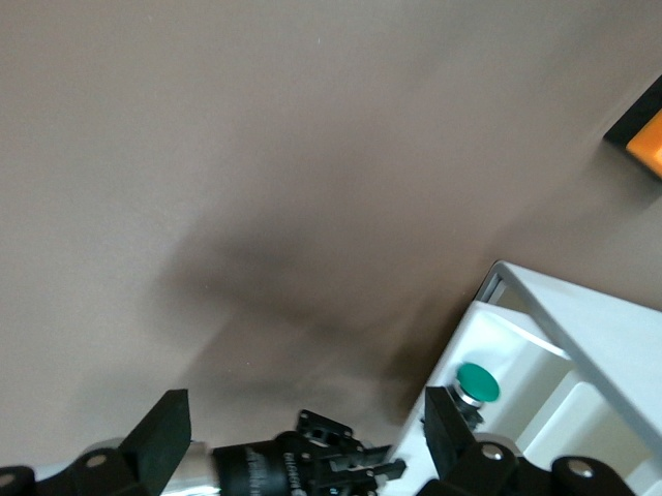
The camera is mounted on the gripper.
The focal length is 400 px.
* **closest between pixel (x=473, y=225) and pixel (x=276, y=89):** Pixel (x=276, y=89).
* **depth of pixel (x=154, y=188):** 36 cm.
* **the button near (x=478, y=383) depth estimate:** 36 cm.
